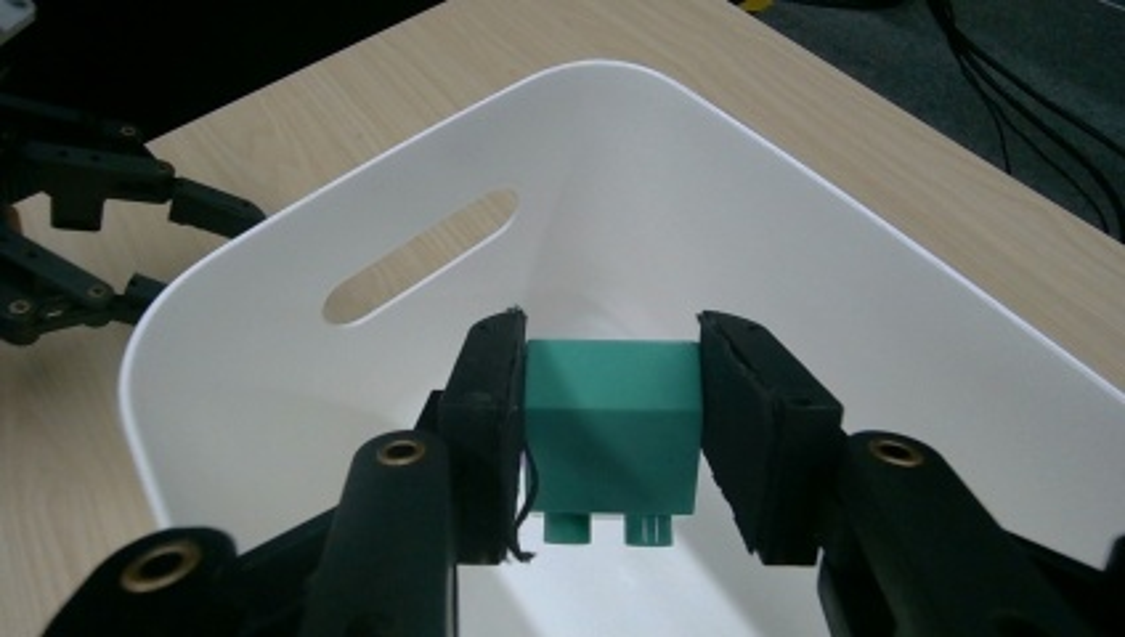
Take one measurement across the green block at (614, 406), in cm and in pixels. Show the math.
Real size ≈ 2.9 cm
Opposite edges: (614, 341), (614, 513)
Size in pixels = 513 − 341 = 172 px
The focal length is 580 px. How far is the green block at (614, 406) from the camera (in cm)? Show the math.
Distance = focal length × real size / size in pixels = 580 × 2.9 / 172 = 9.8 cm
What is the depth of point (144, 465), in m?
0.127
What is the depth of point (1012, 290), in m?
0.317
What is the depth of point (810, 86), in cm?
40.0
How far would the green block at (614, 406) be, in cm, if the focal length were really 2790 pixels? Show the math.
Distance = focal length × real size / size in pixels = 2790 × 2.9 / 172 = 47.0 cm
